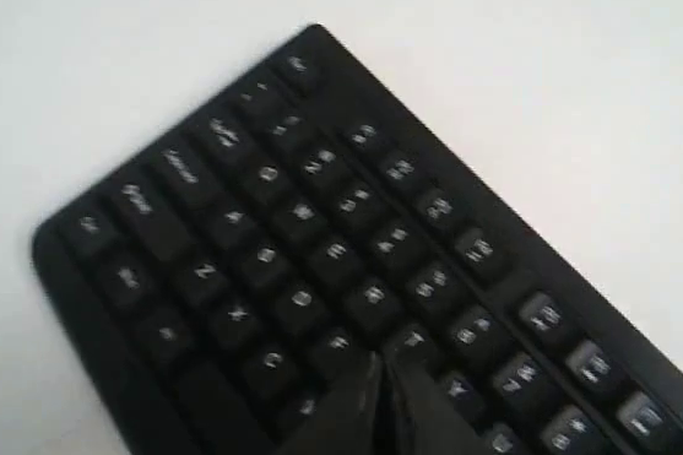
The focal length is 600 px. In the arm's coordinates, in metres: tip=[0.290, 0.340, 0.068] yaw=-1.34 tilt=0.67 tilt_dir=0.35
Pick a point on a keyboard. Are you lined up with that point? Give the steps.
Keyboard: at (297, 232)
Spot straight below the gripper: (395, 436)
Gap right in the picture ≈ -0.032 m
Gap up in the picture ≈ 0.064 m
Picture right, in the arm's axes = (cos(yaw), sin(yaw)) = (cos(-1.34), sin(-1.34)) = (0.229, -0.973)
Picture up, in the arm's axes = (-sin(yaw), cos(yaw)) = (0.973, 0.229)
Move = gap right × picture right + gap up × picture up = -0.032 × (0.229, -0.973) + 0.064 × (0.973, 0.229) = (0.055, 0.046) m
New position = tip + move = (0.290, 0.340) + (0.055, 0.046) = (0.345, 0.386) m
Distance to move = √(0.055² + 0.046²) = 0.072 m
Lined up (within 0.02 m)? 0.072 ≥ 0.02, so no
